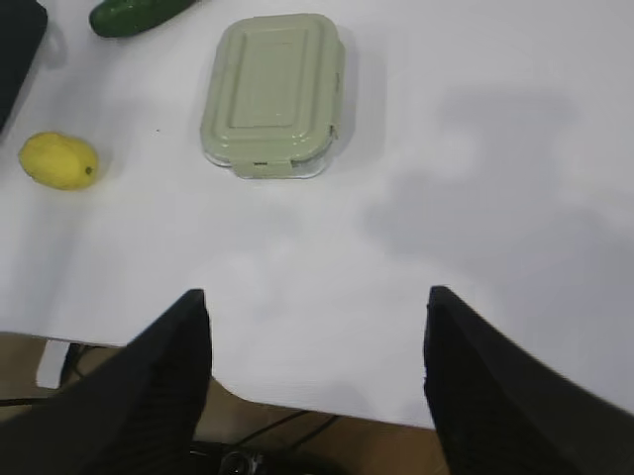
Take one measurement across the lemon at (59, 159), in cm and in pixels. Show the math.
Real span ≈ 4.6 cm
Opposite edges: (52, 187), (66, 134)
Apparent span = √((66 - 52)² + (187 - 134)²) = 55 px
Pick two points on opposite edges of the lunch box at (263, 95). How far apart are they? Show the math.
Real span ≈ 10.9 cm
Opposite edges: (207, 93), (343, 99)
Apparent span = √((343 - 207)² + (99 - 93)²) = 136 px
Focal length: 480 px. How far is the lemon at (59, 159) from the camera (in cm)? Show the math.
Depth = focal length × real span / apparent span = 480 × 4.6 / 55 = 40.1 cm
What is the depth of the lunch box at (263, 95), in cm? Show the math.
Depth = focal length × real span / apparent span = 480 × 10.9 / 136 = 38.5 cm
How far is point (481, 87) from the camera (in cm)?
41.4
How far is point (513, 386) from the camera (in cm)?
7.7
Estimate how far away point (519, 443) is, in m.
0.068
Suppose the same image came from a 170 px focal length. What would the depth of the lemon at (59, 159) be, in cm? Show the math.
Depth = focal length × real span / apparent span = 170 × 4.6 / 55 = 14.2 cm
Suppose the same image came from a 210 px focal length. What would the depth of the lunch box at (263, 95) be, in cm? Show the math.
Depth = focal length × real span / apparent span = 210 × 10.9 / 136 = 16.8 cm
